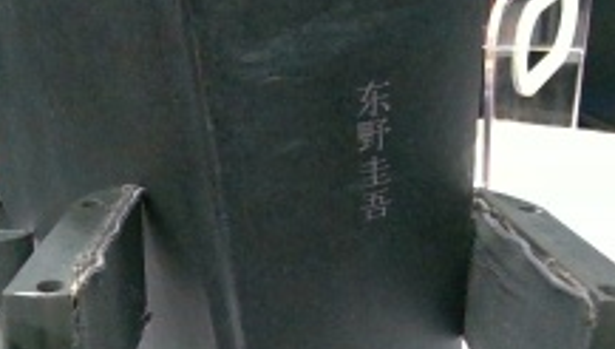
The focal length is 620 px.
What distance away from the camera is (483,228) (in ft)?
0.33

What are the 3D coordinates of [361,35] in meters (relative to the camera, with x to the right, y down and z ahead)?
(0.007, -0.018, 0.081)

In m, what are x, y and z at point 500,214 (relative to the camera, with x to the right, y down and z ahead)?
(0.030, 0.006, 0.099)

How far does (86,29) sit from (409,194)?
0.06 meters

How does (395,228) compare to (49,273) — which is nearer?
(49,273)

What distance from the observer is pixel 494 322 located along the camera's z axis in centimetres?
9.6

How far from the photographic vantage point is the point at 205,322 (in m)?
0.09

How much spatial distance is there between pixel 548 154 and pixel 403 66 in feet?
0.92

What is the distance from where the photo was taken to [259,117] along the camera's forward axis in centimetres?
7.9

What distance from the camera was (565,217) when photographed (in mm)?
361

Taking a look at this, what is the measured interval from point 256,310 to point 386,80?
0.120ft

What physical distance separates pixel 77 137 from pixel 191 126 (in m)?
0.05

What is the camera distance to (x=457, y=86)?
0.09m

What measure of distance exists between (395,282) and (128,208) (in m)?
0.04

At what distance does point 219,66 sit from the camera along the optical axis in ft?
0.25

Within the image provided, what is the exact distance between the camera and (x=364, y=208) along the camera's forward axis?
8.9 cm

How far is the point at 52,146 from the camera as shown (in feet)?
0.48

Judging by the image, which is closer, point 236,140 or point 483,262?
point 236,140

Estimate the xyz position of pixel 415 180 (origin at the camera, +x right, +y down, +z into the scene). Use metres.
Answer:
(0.015, 0.001, 0.091)

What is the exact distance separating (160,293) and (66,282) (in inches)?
1.35

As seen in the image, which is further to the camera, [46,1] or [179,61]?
[46,1]
